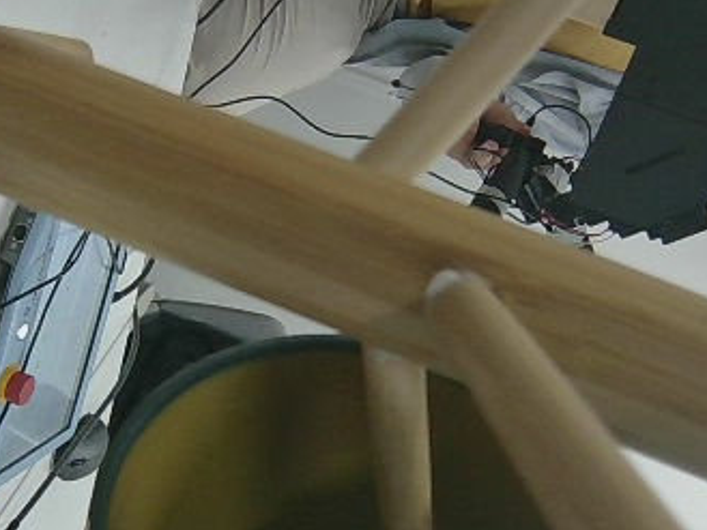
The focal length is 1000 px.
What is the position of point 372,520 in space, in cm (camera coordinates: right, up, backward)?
(0.4, -5.1, -19.5)

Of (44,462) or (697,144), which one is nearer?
(697,144)

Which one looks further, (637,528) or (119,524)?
(119,524)

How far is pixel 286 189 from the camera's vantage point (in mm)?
138

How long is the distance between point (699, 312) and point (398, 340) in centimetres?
4.0

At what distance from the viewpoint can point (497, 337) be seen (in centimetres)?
12.1

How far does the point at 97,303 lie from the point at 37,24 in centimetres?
34.0

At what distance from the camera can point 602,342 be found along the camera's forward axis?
13.4cm

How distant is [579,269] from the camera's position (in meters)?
0.138

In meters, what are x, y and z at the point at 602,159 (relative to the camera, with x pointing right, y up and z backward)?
(0.233, 0.098, -0.966)

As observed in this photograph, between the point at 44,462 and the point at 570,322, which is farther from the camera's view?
the point at 44,462

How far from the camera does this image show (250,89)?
47.06 inches

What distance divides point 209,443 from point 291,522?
32mm

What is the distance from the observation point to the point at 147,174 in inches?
5.46

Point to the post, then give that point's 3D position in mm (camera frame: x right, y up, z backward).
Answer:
(196, 179), at (-22, 12, -138)

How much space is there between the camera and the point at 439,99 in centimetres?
15.5

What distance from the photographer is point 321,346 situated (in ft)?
0.552

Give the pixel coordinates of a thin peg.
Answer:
(402,455)

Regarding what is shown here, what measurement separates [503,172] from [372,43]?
0.421 meters
